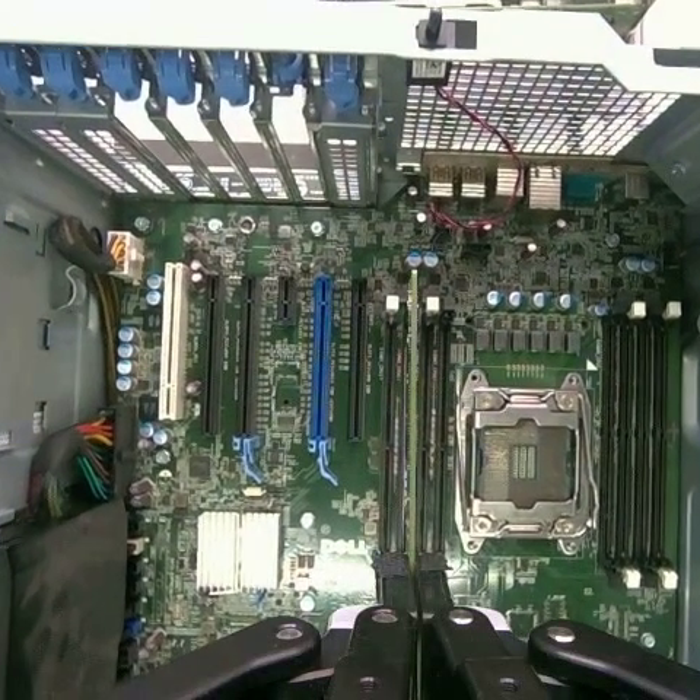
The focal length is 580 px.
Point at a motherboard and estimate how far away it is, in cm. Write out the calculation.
Pixel: (359, 385)
Edge pixels: (139, 431), (678, 414)
Size in the image = √((678 - 139)² + (431 - 414)²) = 539 px
Physical size ≈ 30.5 cm
Depth = focal length × physical size / size in the image = 580 × 30.5 / 539 = 32.8 cm
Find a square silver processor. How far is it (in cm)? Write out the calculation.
Pixel: (524, 477)
Edge pixels: (526, 390), (526, 537)
Size in the image = 537 - 390 = 147 px
Physical size ≈ 8.2 cm
Depth = focal length × physical size / size in the image = 580 × 8.2 / 147 = 32.4 cm
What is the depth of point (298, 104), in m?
0.222
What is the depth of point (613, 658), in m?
0.095
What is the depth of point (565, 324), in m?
0.329
